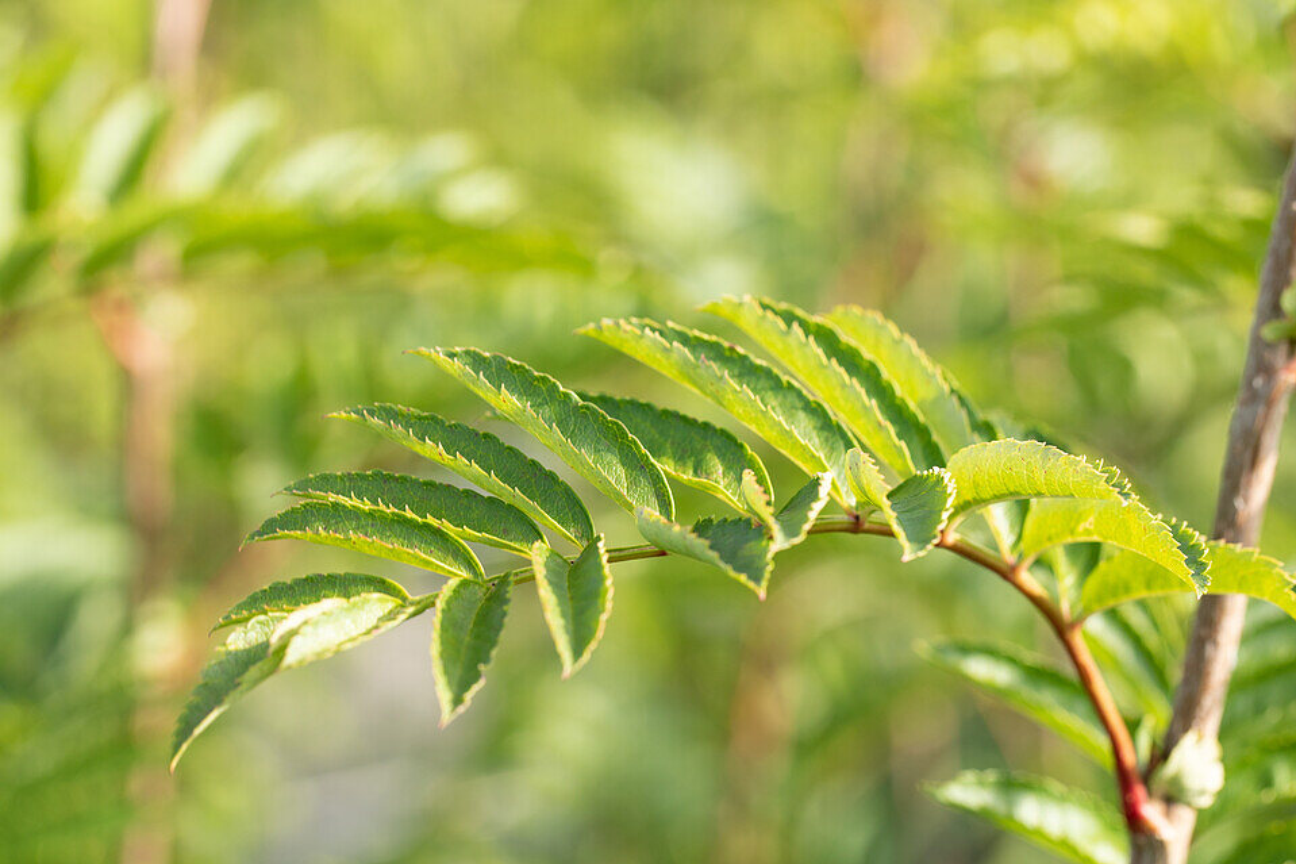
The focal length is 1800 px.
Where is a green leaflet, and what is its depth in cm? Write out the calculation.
Pixel: (737, 388)
Endpoints: (603, 321), (843, 454)
Apparent span = sqrt((843 - 603)^2 + (454 - 321)^2) = 274 px
Physical span ≈ 4.2 cm
Depth = focal length * physical span / apparent span = 1800 * 4.2 / 274 = 27.6 cm
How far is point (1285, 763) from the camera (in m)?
0.314
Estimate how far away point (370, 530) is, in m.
0.267
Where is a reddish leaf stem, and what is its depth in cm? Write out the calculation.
Pixel: (1079, 659)
Endpoints: (858, 518), (1164, 833)
Apparent span = sqrt((1164 - 858)^2 + (833 - 518)^2) = 439 px
Physical span ≈ 6.8 cm
Depth = focal length * physical span / apparent span = 1800 * 6.8 / 439 = 27.9 cm
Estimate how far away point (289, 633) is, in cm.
25.8
